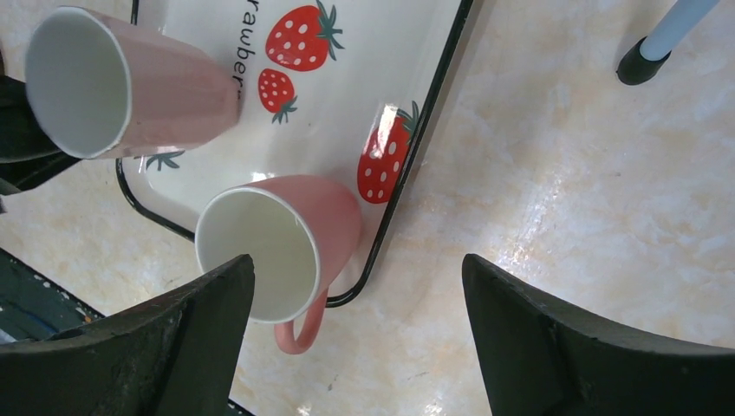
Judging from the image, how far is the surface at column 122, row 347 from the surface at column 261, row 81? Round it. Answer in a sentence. A straight line from the surface at column 122, row 347 to the surface at column 261, row 81 would be 27 cm long.
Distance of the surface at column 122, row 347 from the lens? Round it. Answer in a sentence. In this image, the depth of the surface at column 122, row 347 is roughly 7 cm.
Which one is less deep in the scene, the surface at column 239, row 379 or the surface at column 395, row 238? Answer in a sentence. Comparing the surface at column 239, row 379 and the surface at column 395, row 238, the smaller distance from the camera belongs to the surface at column 395, row 238.
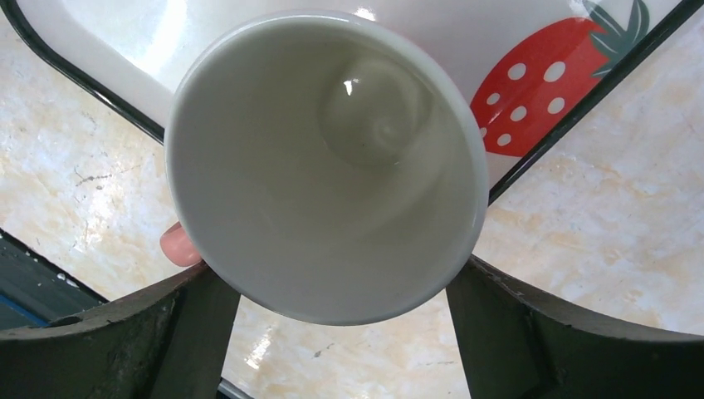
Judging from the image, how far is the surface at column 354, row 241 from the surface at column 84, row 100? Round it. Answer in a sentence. A straight line from the surface at column 354, row 241 to the surface at column 84, row 100 would be 20 cm long.
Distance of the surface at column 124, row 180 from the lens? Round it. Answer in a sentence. In this image, the depth of the surface at column 124, row 180 is roughly 23 cm.
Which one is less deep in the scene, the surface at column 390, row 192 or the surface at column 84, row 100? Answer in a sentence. Comparing the surface at column 390, row 192 and the surface at column 84, row 100, the smaller distance from the camera belongs to the surface at column 390, row 192.
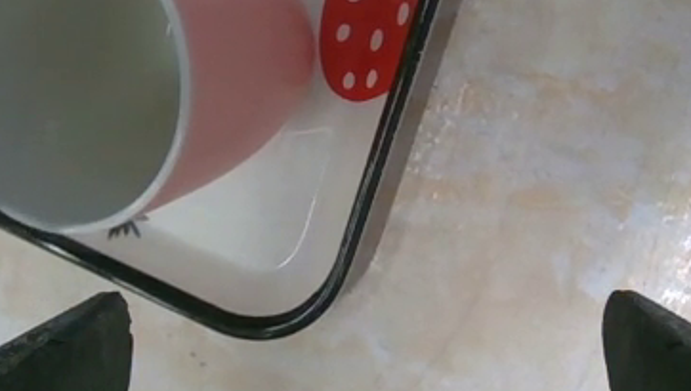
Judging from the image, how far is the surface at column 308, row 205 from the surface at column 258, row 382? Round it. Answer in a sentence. A straight line from the surface at column 308, row 205 to the surface at column 258, row 382 would be 8 cm long.
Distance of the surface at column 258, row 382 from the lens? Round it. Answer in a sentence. In this image, the depth of the surface at column 258, row 382 is roughly 34 cm.
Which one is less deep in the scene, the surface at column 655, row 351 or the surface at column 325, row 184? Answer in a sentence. Comparing the surface at column 655, row 351 and the surface at column 325, row 184, the smaller distance from the camera belongs to the surface at column 655, row 351.
